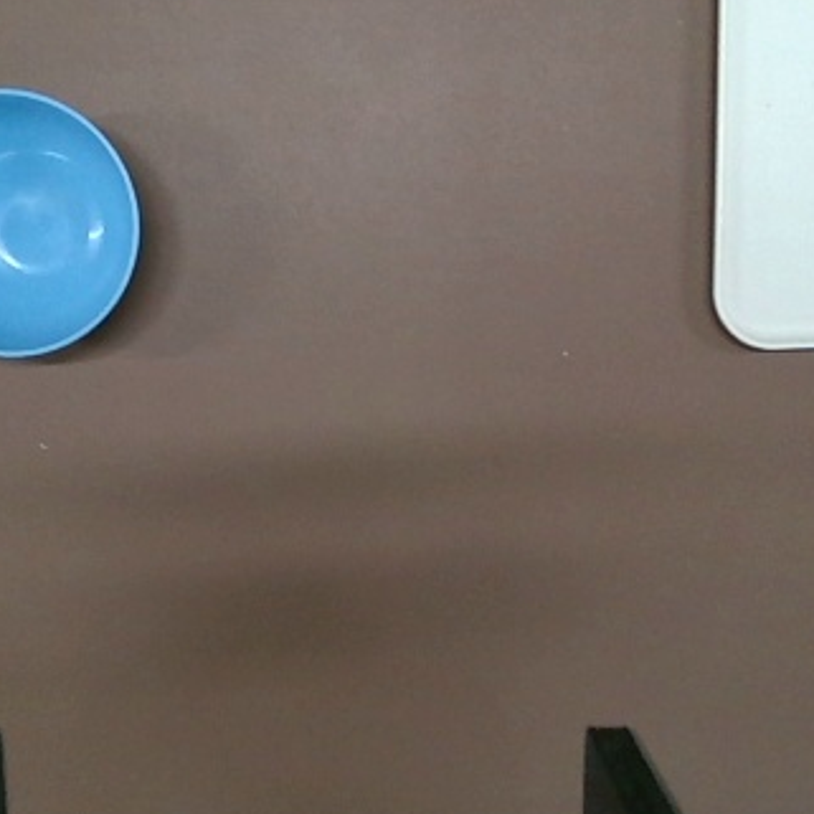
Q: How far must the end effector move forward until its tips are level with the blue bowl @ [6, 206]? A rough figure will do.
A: about 379 millimetres
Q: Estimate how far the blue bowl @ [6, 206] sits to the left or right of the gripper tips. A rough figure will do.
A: 182 millimetres left
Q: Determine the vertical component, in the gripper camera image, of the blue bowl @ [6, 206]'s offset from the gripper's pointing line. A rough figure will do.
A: 122 millimetres up
